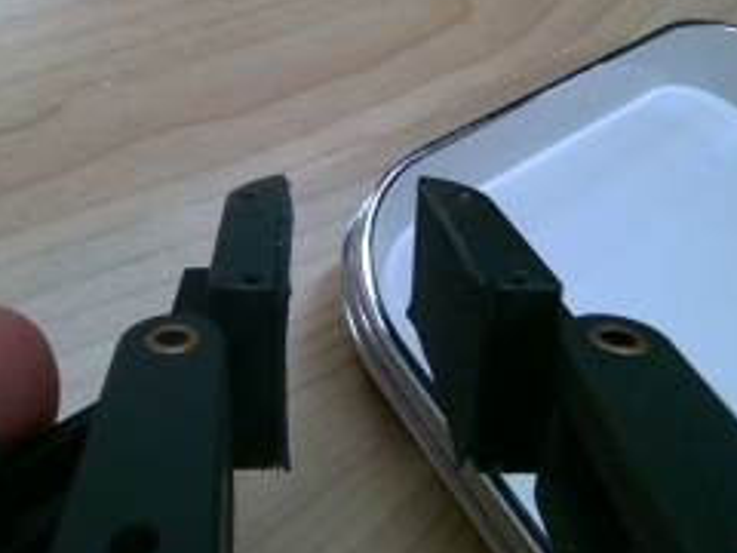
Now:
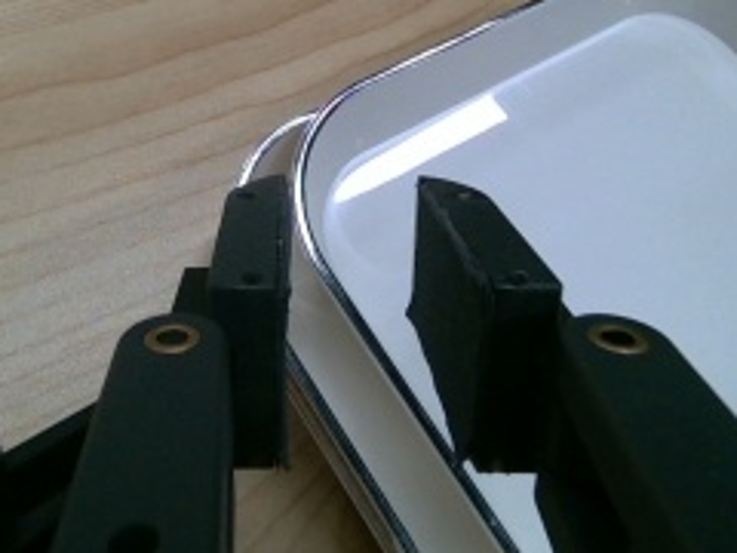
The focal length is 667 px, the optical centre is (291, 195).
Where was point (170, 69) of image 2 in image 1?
[286, 106]
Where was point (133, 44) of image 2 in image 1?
[251, 83]
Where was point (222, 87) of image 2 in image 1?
[336, 123]
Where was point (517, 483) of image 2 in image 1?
hidden
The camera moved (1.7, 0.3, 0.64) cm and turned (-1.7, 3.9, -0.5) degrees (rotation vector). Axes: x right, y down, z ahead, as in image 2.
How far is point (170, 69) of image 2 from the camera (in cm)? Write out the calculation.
In image 1: (286, 106)
Lens distortion: small
Corrected for the turn = (286, 106) rotated by (1.7, -3.9, 0.5) degrees = (241, 85)
Disparity in x = 241 - 170 = 71 px
Pixels from centre = 241 - 291 = -50 px
Depth = (focal length * move right - pixels from centre * move ahead) / disparity = (667 * 1.7 - (-50) * 0.64) / 71 = (1133.9 - (-32)) / 71 = 1165.9 / 71 = 16.4 cm
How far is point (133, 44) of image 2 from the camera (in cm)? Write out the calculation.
In image 1: (251, 83)
Lens distortion: small
Corrected for the turn = (251, 83) rotated by (1.7, -3.9, 0.5) degrees = (206, 61)
Disparity in x = 206 - 133 = 73 px
Pixels from centre = 206 - 291 = -85 px
Depth = (focal length * move right - pixels from centre * move ahead) / disparity = (667 * 1.7 - (-85) * 0.64) / 73 = (1133.9 - (-54.4)) / 73 = 1188.3 / 73 = 16.3 cm
